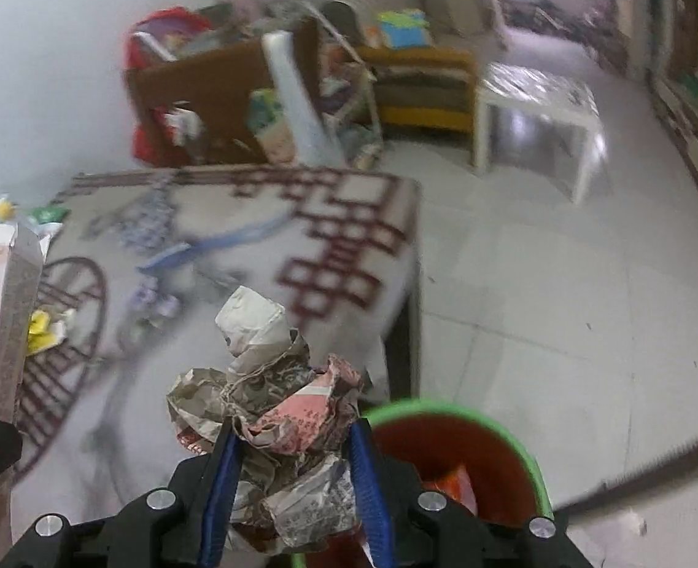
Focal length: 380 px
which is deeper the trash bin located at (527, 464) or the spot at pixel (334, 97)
spot at pixel (334, 97)
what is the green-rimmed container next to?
It's next to the large cloth-covered table, by its right side.
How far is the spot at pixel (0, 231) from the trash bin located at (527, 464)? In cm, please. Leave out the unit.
41.0
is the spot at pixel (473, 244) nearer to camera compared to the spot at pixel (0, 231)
No
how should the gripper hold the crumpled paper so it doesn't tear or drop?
Keep a light but steady squeeze from both sides, since the paper is soft and tears easily.
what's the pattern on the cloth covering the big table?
It has dark red interlocking geometric outlines and bluish-grey floral shapes on a pale background.
